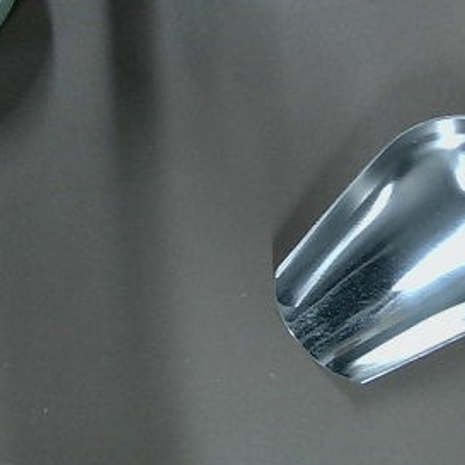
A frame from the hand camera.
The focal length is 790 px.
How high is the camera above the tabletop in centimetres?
The camera is at 40.9 cm.
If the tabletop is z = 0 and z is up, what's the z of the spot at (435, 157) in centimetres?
It's 2.7 cm up.
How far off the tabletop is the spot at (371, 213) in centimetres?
Its height is 2.3 cm.
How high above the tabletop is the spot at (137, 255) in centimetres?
It's 0.0 cm up.
